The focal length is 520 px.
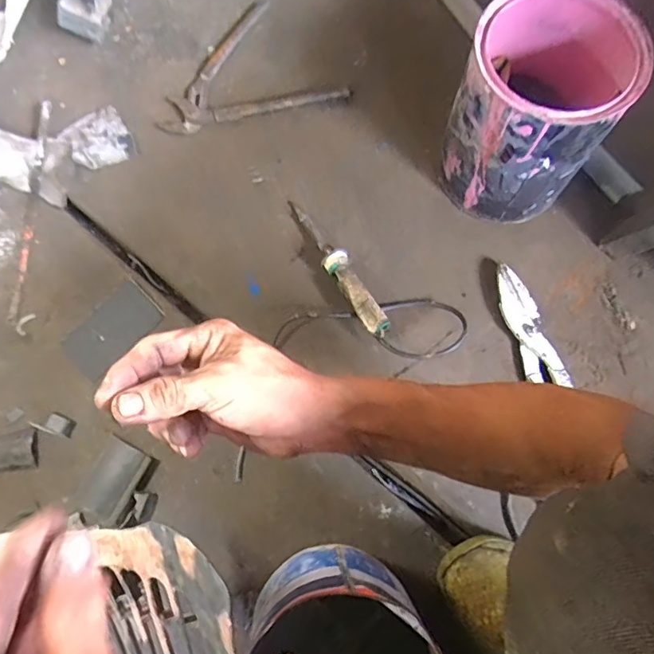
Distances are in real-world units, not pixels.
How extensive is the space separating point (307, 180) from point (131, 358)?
1.394ft

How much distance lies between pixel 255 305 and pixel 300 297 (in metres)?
0.06

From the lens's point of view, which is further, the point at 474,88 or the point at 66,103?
the point at 66,103

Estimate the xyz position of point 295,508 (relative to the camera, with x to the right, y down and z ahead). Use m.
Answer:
(-0.035, 0.198, 0.574)

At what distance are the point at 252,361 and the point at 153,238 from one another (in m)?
0.41

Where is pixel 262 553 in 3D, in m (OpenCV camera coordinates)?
(-0.069, 0.242, 0.566)

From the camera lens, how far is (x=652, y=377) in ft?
1.96

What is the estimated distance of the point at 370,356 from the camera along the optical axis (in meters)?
0.61

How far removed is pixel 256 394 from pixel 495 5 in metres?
0.46

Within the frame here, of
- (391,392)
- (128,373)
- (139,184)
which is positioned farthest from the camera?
(139,184)

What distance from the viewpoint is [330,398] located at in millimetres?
312

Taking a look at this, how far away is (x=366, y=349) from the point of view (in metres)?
0.61

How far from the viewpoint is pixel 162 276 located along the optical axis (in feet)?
2.13

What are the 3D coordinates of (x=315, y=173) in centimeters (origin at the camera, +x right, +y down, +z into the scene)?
(-1.4, -19.6, 66.2)

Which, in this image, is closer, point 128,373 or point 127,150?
point 128,373

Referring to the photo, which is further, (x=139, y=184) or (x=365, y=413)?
(x=139, y=184)

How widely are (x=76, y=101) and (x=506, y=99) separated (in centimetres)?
56.9

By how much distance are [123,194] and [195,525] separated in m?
0.41

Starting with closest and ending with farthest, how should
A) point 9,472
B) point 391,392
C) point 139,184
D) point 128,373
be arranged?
point 128,373 < point 391,392 < point 9,472 < point 139,184

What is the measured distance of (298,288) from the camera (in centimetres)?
63.8

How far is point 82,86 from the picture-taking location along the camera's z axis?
0.71 m

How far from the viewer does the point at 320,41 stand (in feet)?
2.36

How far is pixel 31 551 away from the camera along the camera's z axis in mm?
215
